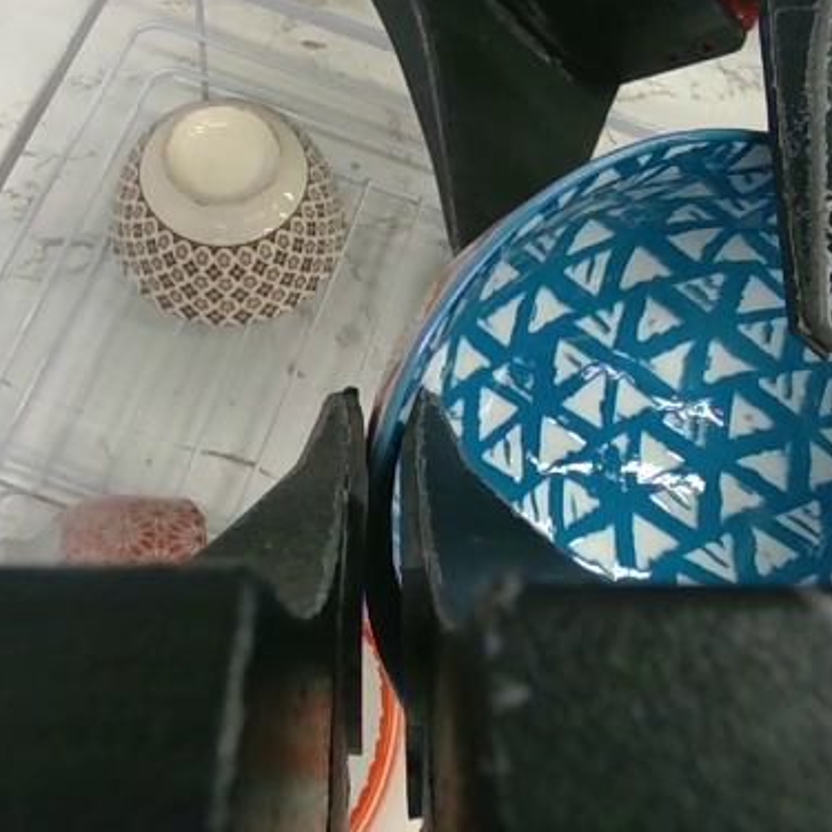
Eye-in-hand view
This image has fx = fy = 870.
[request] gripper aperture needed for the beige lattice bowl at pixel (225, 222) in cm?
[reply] 10.4
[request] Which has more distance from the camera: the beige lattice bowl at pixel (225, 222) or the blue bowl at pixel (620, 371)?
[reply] beige lattice bowl
